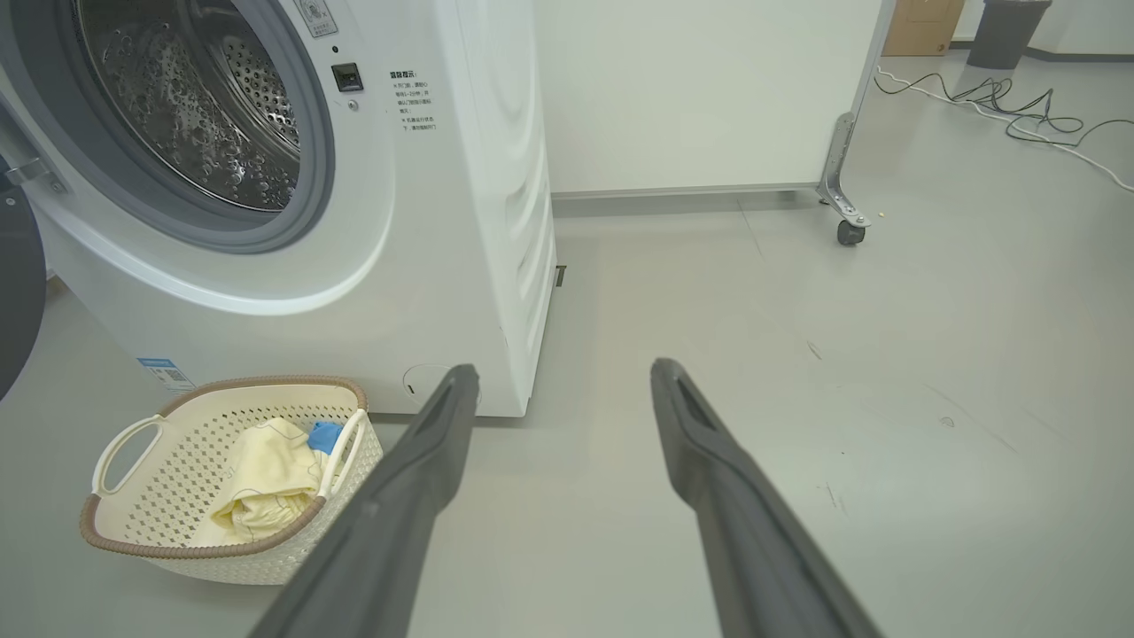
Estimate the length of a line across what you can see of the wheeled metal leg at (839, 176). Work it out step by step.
Real size: about 24.9 cm
Opposite edges: (833, 135), (849, 245)
Size in the image = sqrt((849 - 833)^2 + (245 - 135)^2) = 111 px
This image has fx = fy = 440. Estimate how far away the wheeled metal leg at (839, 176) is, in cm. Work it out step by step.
Depth = focal length * real size / size in the image = 440 * 24.9 / 111 = 98.7 cm
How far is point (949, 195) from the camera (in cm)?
105.5
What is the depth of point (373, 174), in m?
0.415
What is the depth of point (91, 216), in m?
0.480
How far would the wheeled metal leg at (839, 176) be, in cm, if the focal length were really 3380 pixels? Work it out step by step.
Depth = focal length * real size / size in the image = 3380 * 24.9 / 111 = 758.2 cm
